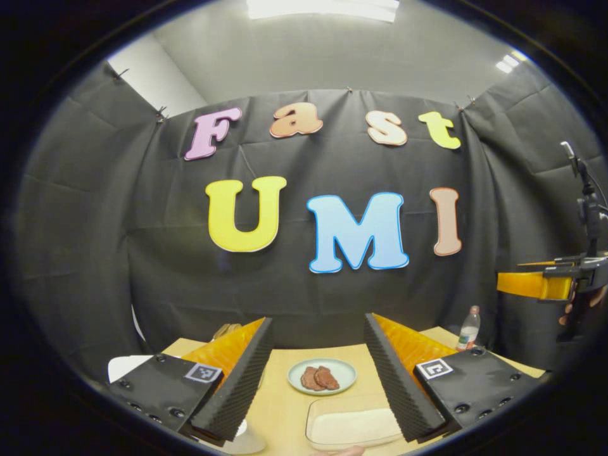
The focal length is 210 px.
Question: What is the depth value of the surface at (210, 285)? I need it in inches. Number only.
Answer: 29.5

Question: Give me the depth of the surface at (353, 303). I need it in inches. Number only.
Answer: 28.0

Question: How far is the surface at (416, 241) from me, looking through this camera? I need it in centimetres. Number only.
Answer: 70.8

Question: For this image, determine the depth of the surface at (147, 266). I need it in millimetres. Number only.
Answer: 753

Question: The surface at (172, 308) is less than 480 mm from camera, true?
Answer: No

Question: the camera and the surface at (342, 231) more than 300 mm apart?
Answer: Yes

